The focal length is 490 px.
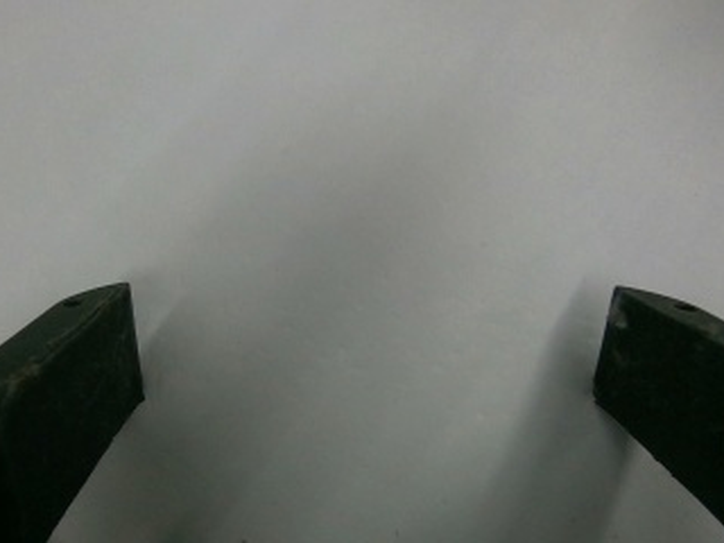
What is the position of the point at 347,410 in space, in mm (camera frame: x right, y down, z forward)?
(-3, 27, 95)

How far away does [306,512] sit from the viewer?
0.09 meters

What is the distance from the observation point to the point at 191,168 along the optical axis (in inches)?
4.29

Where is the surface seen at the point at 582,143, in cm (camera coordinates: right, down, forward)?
(5.1, -3.0, 11.7)

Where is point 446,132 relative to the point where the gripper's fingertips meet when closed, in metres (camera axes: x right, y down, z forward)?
(0.019, -0.040, 0.002)

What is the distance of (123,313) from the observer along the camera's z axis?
76 mm

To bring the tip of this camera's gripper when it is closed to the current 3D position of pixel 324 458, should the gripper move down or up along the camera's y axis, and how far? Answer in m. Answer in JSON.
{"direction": "down", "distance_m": 0.028}

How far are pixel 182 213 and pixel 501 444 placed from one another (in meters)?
0.08

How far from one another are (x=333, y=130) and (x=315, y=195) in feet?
0.06

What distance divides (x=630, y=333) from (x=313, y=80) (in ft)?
0.28

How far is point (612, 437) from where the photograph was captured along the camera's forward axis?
9.7 centimetres

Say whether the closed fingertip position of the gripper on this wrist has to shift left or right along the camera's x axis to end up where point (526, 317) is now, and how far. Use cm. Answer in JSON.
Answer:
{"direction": "right", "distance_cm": 3.3}

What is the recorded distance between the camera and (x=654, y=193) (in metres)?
0.11

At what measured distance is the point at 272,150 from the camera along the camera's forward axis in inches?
4.39

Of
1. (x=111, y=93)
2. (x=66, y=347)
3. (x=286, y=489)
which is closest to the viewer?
(x=66, y=347)

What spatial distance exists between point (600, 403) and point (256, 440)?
0.07 meters

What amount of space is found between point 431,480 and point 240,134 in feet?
0.28

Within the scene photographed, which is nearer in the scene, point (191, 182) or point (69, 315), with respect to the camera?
point (69, 315)

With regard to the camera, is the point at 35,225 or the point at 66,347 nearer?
the point at 66,347

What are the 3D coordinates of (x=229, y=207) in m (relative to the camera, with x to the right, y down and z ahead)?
(-0.029, -0.014, 0.107)

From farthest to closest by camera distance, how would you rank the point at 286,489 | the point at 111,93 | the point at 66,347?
the point at 111,93 > the point at 286,489 > the point at 66,347

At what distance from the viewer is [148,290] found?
0.10 metres

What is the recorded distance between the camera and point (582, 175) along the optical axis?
0.12 metres

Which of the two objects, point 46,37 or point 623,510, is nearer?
point 623,510

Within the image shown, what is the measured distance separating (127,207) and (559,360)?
0.10 metres

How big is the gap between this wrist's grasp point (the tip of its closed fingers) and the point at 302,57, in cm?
6.2

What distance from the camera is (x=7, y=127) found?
10.9cm
